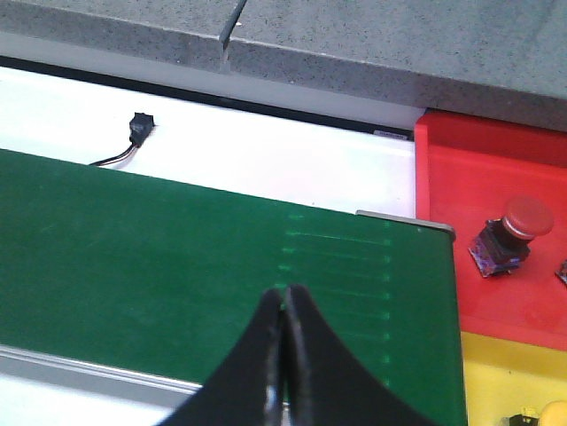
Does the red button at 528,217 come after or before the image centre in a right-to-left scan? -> before
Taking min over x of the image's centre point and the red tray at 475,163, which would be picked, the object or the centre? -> the centre
